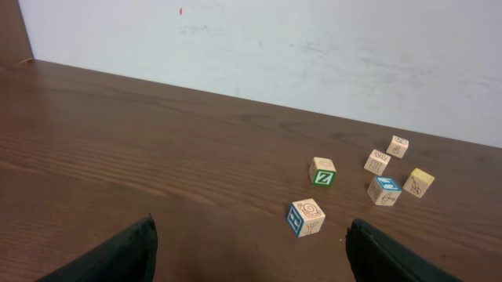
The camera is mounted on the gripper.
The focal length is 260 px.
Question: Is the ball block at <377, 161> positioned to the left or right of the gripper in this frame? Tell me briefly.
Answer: To line up with the ball block at <377, 161>, the gripper must shift right.

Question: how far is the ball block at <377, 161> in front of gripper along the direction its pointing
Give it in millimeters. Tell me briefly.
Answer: Looking down the gripper's axis, the fingertips are behind the ball block at <377, 161> by 295mm.

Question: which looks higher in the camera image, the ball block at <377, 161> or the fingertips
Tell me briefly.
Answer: In the camera image, the ball block at <377, 161> appears higher than the fingertips.

